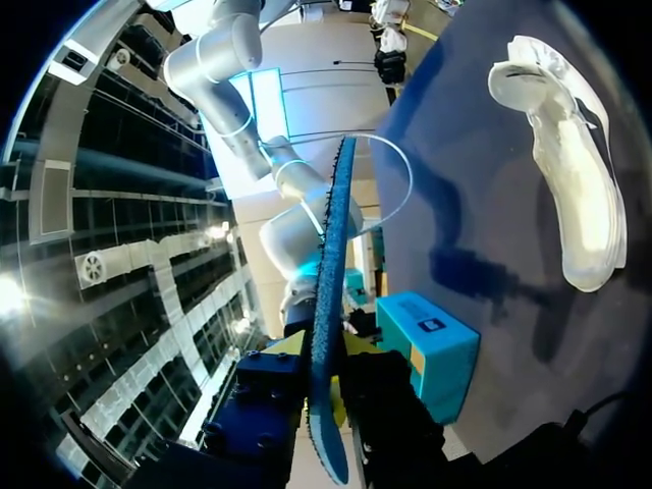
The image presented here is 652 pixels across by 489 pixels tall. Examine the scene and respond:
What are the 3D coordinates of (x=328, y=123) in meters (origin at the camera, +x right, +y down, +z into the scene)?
(0.044, -1.273, 1.923)

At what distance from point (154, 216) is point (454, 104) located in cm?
503.8

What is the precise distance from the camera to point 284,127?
143.5 centimetres

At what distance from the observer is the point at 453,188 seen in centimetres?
39.5

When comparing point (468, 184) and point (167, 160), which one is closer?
point (468, 184)

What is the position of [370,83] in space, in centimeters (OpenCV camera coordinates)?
(50.5, -182.4, 180.7)

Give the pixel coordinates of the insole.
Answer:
[332, 285]

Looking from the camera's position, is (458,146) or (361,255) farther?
(361,255)

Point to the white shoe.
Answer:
(571, 173)

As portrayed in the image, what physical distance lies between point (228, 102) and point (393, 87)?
161.8 centimetres

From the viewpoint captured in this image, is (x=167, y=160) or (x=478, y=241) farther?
(x=167, y=160)

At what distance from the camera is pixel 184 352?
3.48m

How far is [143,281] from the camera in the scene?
3071mm

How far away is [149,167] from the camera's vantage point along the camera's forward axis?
3.01 m

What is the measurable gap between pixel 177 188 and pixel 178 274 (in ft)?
6.79

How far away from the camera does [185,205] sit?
14.719ft

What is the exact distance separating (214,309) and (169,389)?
2.40 metres

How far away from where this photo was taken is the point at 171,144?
12.035ft

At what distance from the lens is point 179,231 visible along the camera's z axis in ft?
13.88
